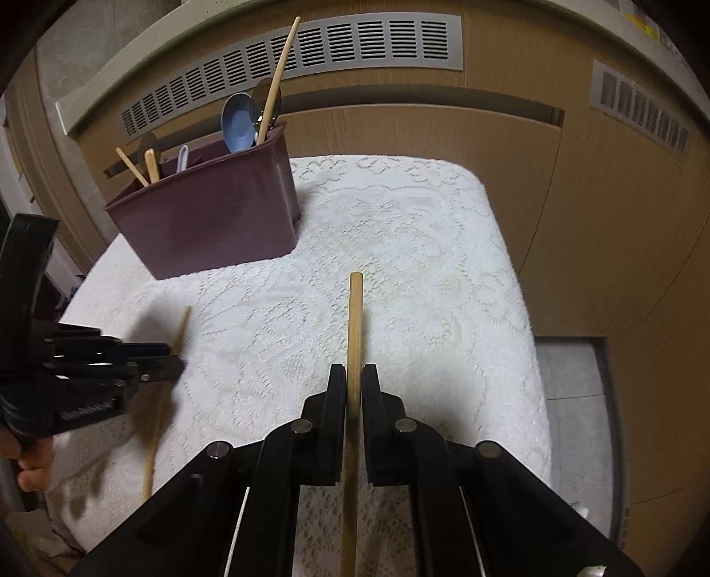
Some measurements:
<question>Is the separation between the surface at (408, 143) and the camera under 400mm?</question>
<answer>yes</answer>
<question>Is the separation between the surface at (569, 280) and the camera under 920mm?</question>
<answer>yes</answer>
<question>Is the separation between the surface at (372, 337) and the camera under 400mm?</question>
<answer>yes</answer>
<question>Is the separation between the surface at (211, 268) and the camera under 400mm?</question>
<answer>yes</answer>
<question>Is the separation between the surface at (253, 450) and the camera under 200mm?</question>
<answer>yes</answer>
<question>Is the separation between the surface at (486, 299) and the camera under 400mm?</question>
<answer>yes</answer>
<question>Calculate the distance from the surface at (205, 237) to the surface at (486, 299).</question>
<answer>Roughly 240mm.</answer>
